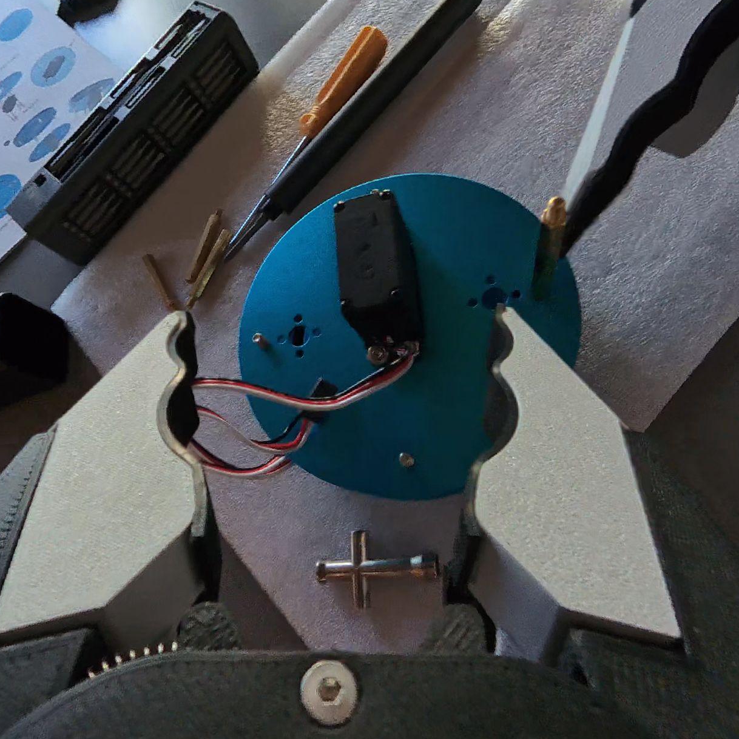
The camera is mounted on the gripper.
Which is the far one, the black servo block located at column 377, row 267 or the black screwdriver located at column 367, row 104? the black screwdriver
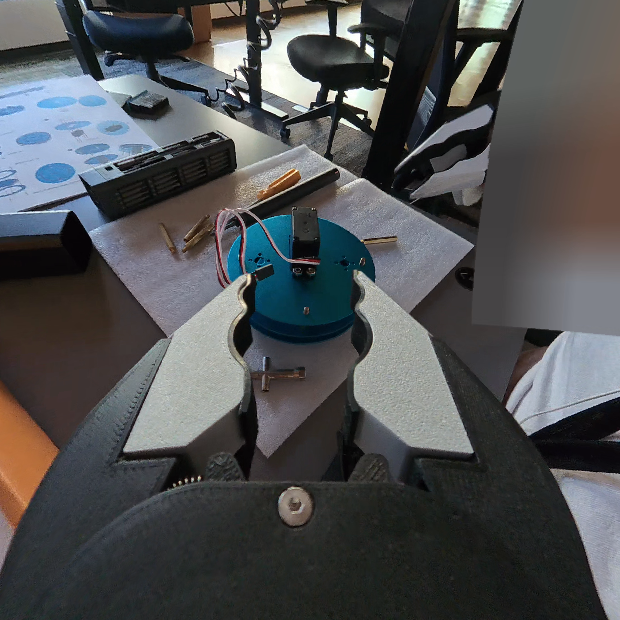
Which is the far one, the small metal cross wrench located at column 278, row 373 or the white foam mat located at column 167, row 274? the white foam mat
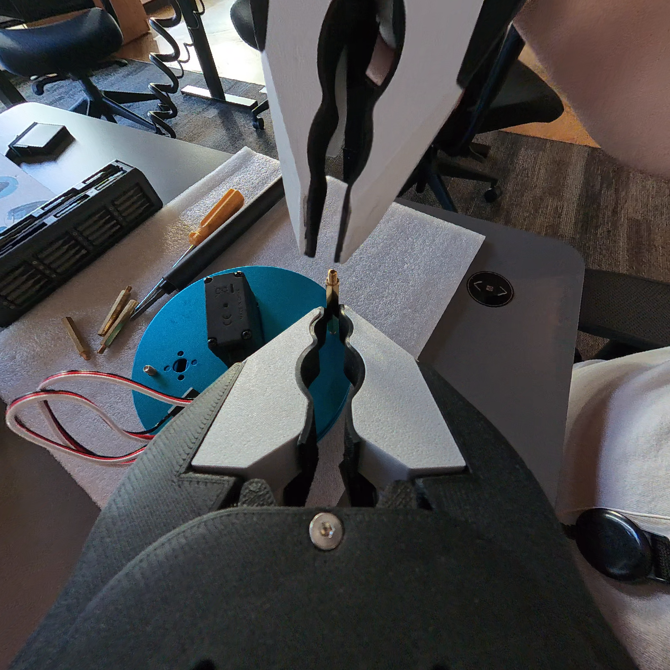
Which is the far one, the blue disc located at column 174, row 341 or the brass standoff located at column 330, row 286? the blue disc
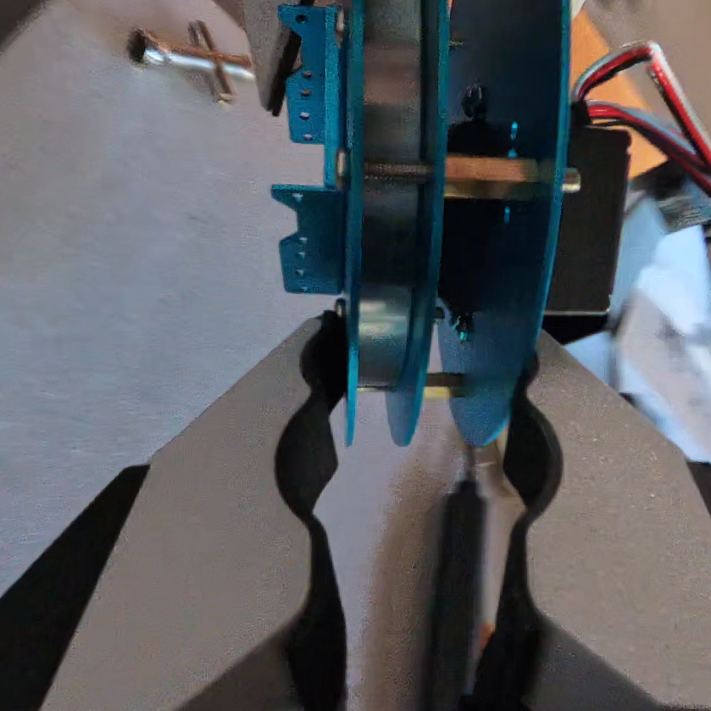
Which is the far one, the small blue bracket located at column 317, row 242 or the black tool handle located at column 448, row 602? the black tool handle
